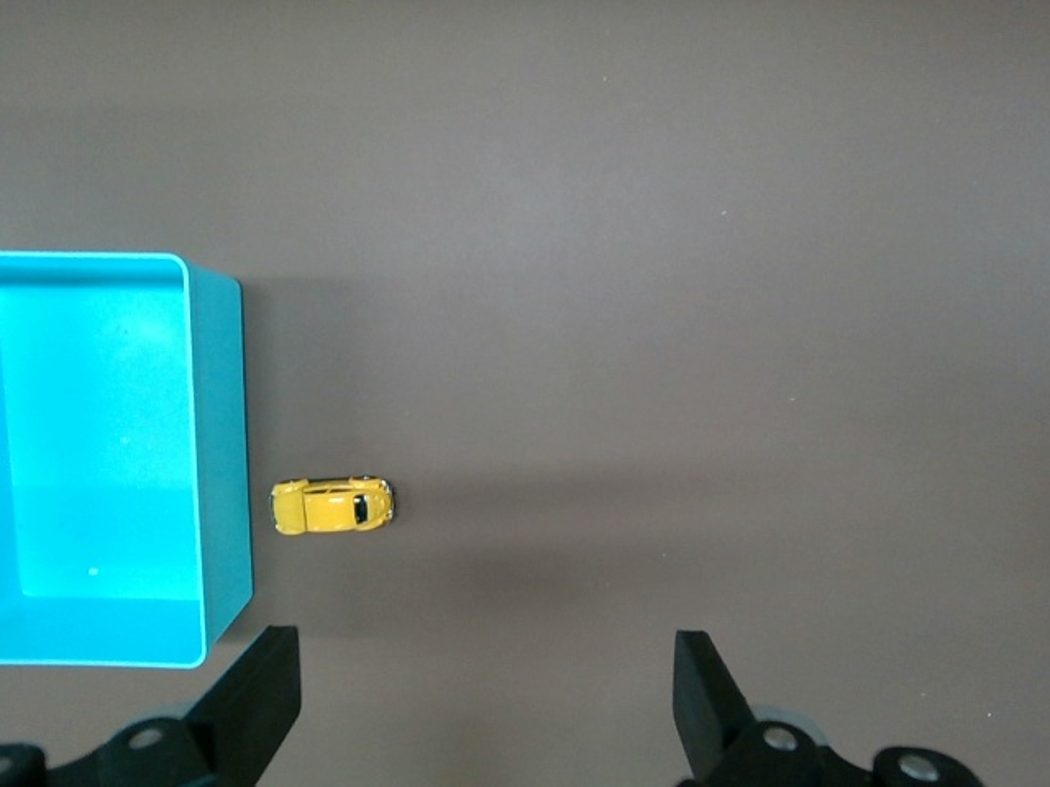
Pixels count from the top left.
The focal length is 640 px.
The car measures 5 centimeters across.
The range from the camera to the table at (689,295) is 56 centimeters.
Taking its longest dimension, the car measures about 11 centimeters.
